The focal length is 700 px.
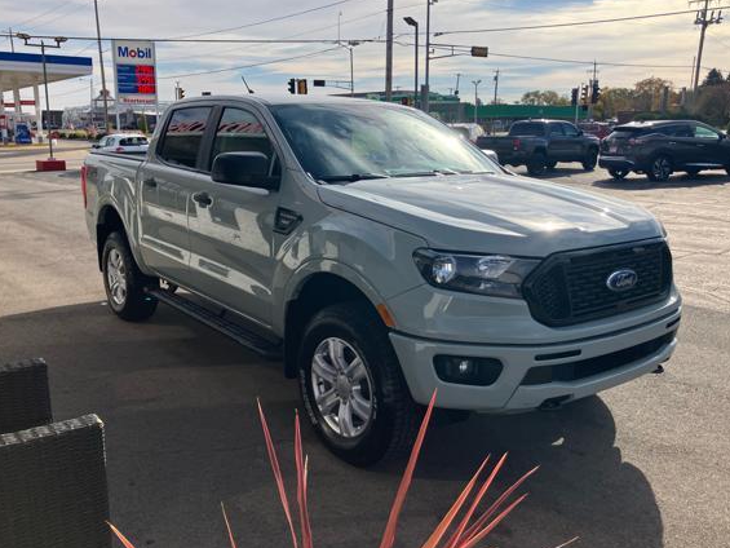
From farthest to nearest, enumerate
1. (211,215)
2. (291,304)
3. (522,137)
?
(522,137) → (211,215) → (291,304)

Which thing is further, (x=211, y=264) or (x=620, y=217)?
(x=211, y=264)

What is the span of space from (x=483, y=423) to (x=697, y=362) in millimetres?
2082

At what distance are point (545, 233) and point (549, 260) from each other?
14 cm

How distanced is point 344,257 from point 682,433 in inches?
91.5

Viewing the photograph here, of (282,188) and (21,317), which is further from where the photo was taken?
(21,317)

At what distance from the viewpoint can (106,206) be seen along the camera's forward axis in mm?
6583

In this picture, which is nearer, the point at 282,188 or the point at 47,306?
the point at 282,188

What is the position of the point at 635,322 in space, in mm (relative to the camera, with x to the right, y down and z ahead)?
(1354, 243, 3536)

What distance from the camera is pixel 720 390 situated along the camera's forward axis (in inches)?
191

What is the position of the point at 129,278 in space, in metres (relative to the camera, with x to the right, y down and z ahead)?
(-2.08, 0.04, 6.25)

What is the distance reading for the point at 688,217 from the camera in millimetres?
13558

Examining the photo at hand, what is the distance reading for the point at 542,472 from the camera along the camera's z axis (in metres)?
3.79

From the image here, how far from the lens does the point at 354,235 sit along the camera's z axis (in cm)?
352

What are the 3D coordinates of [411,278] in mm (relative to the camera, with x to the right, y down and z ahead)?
(215, 21, 3258)

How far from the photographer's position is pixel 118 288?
21.5 ft

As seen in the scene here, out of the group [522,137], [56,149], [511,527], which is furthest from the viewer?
[56,149]

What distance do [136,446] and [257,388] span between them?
109cm

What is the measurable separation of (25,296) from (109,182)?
2.04 m

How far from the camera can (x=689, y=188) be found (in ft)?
63.8

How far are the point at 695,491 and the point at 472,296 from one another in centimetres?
158

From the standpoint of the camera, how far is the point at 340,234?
11.8ft

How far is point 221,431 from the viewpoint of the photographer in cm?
426
